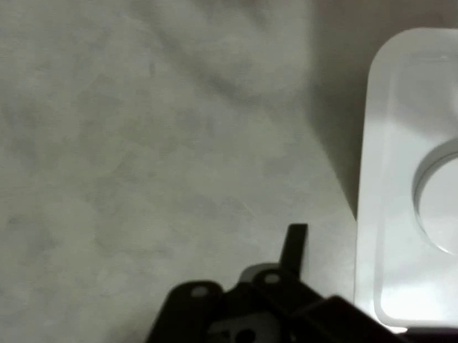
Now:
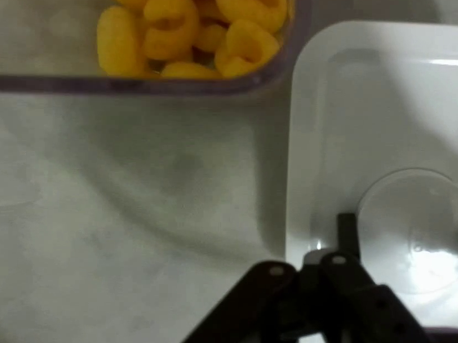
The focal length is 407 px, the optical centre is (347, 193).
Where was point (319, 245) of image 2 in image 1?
out of view
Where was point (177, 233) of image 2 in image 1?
hidden
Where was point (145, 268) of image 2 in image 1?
hidden
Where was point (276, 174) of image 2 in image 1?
hidden
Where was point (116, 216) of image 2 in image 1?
hidden
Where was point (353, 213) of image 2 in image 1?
moved
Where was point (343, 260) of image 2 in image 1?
on the gripper
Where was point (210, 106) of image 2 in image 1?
hidden
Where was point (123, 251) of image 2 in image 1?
hidden
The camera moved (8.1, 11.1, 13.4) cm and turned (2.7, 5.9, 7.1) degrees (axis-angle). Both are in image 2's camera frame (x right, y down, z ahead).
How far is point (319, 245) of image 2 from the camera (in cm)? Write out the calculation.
Match in image 1: out of view, so can't triangulate
Estimated depth ≈ 17.1 cm
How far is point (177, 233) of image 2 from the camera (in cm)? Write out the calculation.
Match in image 1: hidden, so can't triangulate
Estimated depth ≈ 25.5 cm
